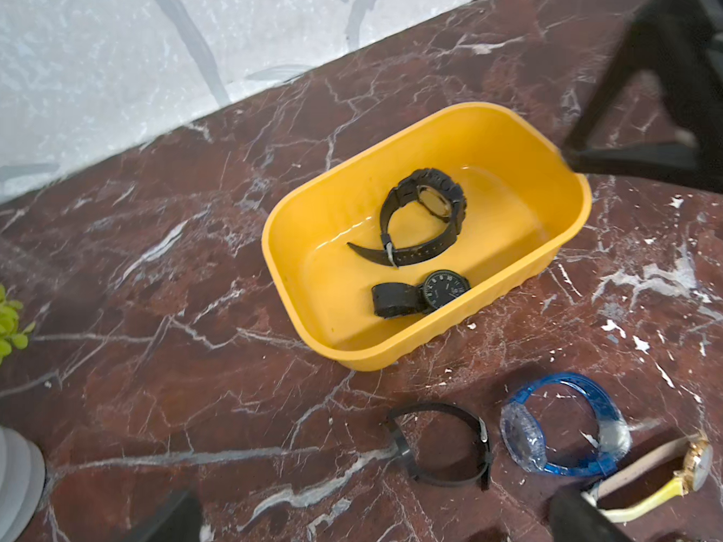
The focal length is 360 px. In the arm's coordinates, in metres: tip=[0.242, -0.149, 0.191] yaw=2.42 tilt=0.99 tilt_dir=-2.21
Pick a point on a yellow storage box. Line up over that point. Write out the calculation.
Yellow storage box: pixel (329, 283)
Going straight down, the gripper lands at: (411, 517)
Gap right in the picture ~ -0.068 m
Gap up in the picture ~ 0.181 m
Picture right, in the arm's axes = (cos(yaw), sin(yaw)) = (cos(2.42), sin(2.42)) = (-0.751, 0.661)
Picture up, in the arm's axes = (-sin(yaw), cos(yaw)) = (-0.661, -0.751)
Move = gap right * picture right + gap up * picture up = -0.068 * (-0.751, 0.661) + 0.181 * (-0.661, -0.751) = (-0.069, -0.181) m
Target = tip + move = (0.242, -0.149) + (-0.069, -0.181) = (0.173, -0.330) m
Length of the move = sqrt((-0.069)**2 + (-0.181)**2) = 0.194 m
Lined up to begin with (within 0.02 m)? 0.194 >= 0.02, so no
